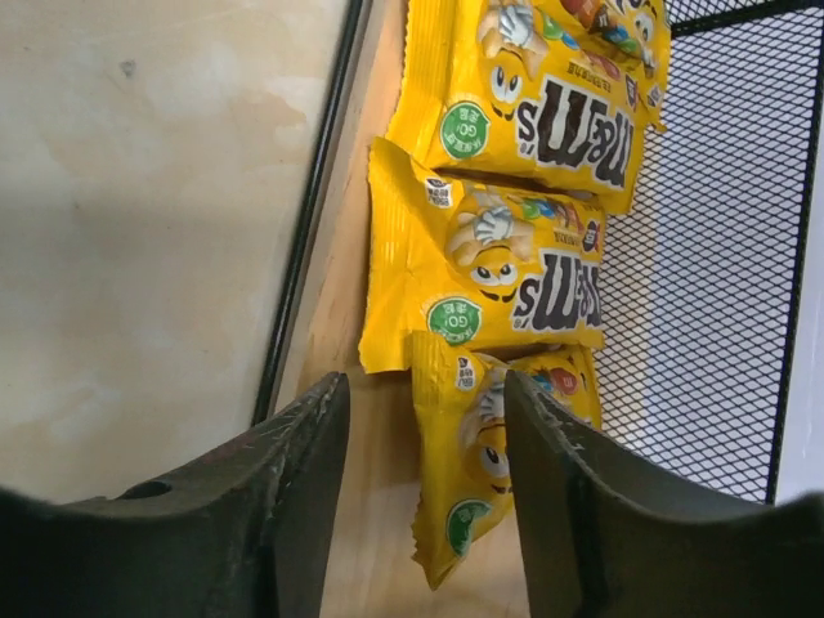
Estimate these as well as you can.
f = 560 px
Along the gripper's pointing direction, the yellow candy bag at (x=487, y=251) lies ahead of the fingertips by 4.4 centimetres.
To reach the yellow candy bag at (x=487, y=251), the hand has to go right.
